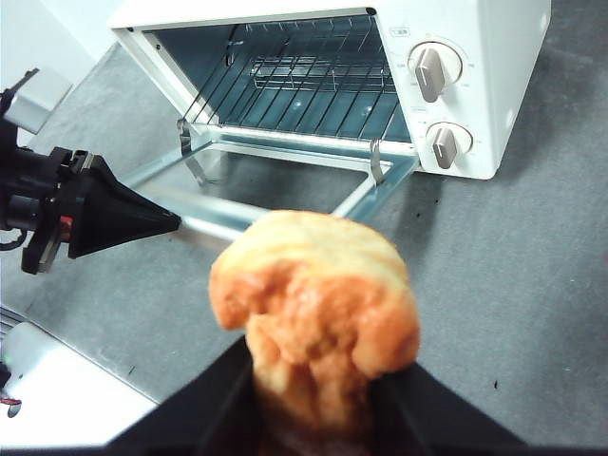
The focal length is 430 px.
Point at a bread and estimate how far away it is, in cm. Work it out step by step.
Location: (313, 313)
Edges: (245, 332), (419, 332)
Size in pixels = 419 - 245 = 174 px
Physical size: about 3.5 cm
Distance from the camera = focal length * physical size / size in pixels = 430 * 3.5 / 174 = 8.6 cm
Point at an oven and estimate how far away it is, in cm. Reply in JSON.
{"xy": [495, 85], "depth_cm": 29.7}
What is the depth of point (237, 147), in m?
0.527
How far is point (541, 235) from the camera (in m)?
0.357
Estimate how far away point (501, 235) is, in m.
0.370
